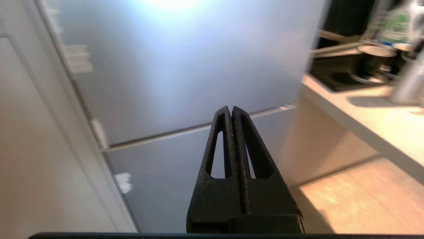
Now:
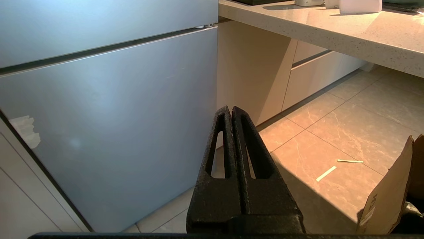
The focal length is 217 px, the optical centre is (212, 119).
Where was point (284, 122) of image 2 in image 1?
[344, 177]
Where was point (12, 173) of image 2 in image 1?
[104, 199]
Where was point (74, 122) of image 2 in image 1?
[157, 177]
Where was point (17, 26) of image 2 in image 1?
[138, 117]
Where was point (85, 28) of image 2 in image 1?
[184, 115]
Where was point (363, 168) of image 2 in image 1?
out of view
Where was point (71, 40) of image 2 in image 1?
[171, 123]
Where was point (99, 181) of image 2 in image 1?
[163, 218]
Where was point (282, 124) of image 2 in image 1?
[341, 179]
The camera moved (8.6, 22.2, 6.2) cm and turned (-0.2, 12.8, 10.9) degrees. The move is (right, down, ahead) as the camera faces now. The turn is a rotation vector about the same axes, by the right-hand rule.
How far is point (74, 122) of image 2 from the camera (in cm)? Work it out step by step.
Match in image 1: (157, 177)
Lens distortion: small
With the camera's turn undone = (157, 177) rotated by (0.2, -12.8, -10.9) degrees = (115, 196)
Disparity in y = 196 − 122 = 74 px
Pixels from centre = 196 − 119 = 77 px
Depth = (focal length × move down − pixels from centre × move ahead) / disparity = (217 × 22.2 − 77 × 6.2) / 74 = (4817.4 − 477.4) / 74 = 4340 / 74 = 58.6 cm
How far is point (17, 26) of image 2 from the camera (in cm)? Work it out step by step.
Match in image 1: (138, 117)
Lens distortion: small
With the camera's turn undone = (138, 117) rotated by (0.2, -12.8, -10.9) degrees = (80, 137)
Disparity in y = 137 − 26 = 111 px
Pixels from centre = 137 − 119 = 18 px
Depth = (focal length × move down − pixels from centre × move ahead) / disparity = (217 × 22.2 − 18 × 6.2) / 111 = (4817.4 − 111.6) / 111 = 4705.8 / 111 = 42.4 cm
